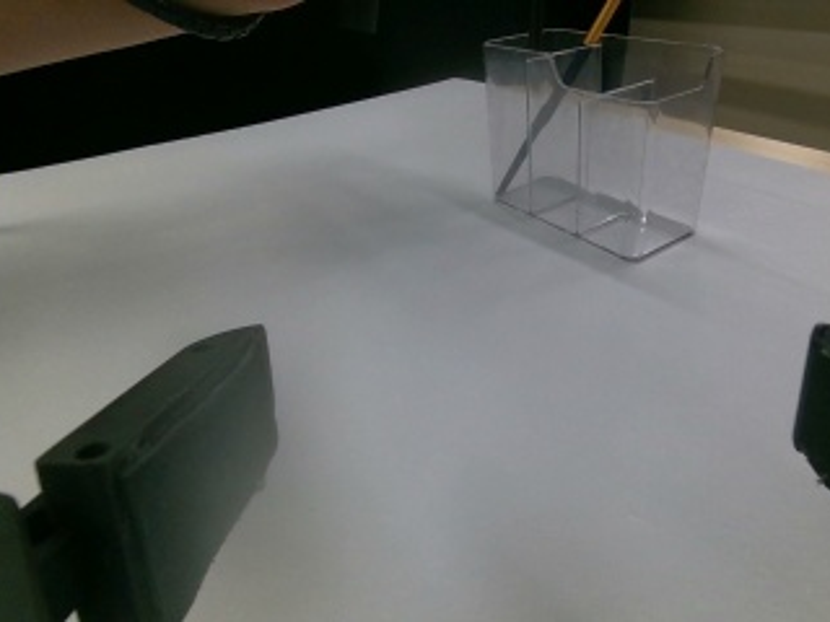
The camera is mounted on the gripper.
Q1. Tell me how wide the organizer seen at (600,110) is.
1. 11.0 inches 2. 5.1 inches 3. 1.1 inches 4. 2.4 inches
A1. 2.

